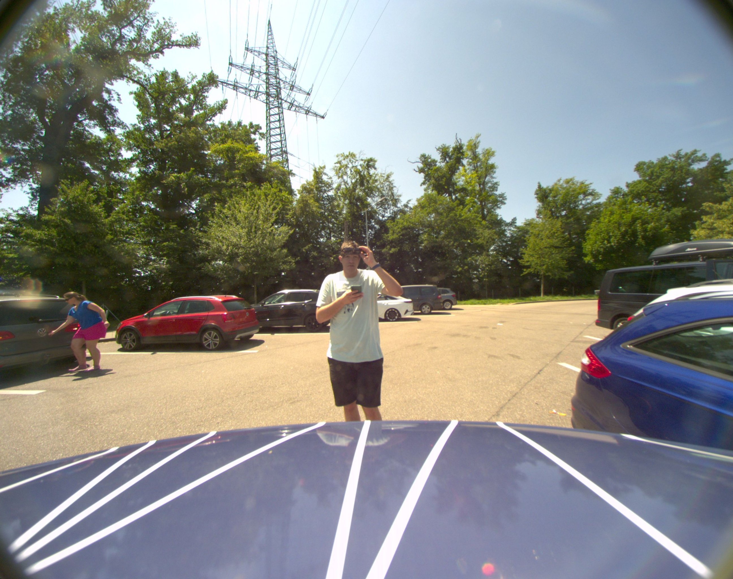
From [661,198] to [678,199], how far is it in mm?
5188

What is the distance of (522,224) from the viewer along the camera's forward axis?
42.7 metres

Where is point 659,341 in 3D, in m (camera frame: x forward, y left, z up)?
(1.54, -1.74, -0.29)

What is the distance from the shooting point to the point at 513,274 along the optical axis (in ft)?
116

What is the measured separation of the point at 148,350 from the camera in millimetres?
7899

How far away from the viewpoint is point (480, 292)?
34915 mm

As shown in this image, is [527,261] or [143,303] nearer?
[143,303]

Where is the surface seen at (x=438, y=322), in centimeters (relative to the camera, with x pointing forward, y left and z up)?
(1211, -331, -140)

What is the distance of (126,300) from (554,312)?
1122 inches

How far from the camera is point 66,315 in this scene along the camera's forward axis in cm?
519

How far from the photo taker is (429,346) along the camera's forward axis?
730 cm

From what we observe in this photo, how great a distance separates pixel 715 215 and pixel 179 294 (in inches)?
1365

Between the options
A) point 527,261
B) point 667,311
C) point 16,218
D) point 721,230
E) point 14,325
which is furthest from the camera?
point 527,261

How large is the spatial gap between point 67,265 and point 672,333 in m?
17.6

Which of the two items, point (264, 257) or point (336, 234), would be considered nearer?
point (264, 257)

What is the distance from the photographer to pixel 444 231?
2755 cm

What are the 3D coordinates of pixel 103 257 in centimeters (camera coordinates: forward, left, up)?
(1210, 1245, 165)

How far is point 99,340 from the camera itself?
17.8 ft

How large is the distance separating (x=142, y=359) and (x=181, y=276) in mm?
16204

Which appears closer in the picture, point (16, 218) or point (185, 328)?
point (185, 328)

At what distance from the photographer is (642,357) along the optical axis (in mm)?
1553

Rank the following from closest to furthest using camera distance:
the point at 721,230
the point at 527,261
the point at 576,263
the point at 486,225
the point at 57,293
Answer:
the point at 721,230
the point at 57,293
the point at 527,261
the point at 486,225
the point at 576,263

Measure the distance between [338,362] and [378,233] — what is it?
28.5 metres
